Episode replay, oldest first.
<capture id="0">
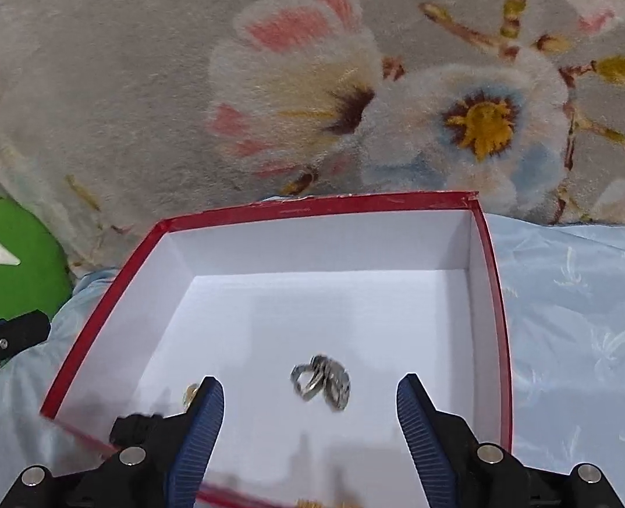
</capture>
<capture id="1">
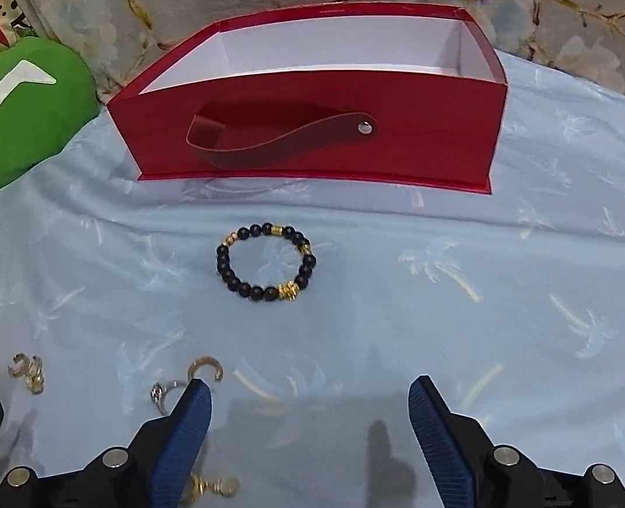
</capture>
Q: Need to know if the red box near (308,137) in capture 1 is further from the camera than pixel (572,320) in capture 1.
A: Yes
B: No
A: A: Yes
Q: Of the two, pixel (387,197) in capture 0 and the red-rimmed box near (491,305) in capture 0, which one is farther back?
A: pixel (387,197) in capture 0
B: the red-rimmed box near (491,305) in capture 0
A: A: pixel (387,197) in capture 0
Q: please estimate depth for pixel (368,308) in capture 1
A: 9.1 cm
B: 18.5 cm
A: B: 18.5 cm
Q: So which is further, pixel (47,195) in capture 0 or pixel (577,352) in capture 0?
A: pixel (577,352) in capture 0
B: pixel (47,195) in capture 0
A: B: pixel (47,195) in capture 0
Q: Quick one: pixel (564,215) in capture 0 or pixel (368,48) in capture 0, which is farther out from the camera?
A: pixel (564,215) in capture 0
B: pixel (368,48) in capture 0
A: A: pixel (564,215) in capture 0
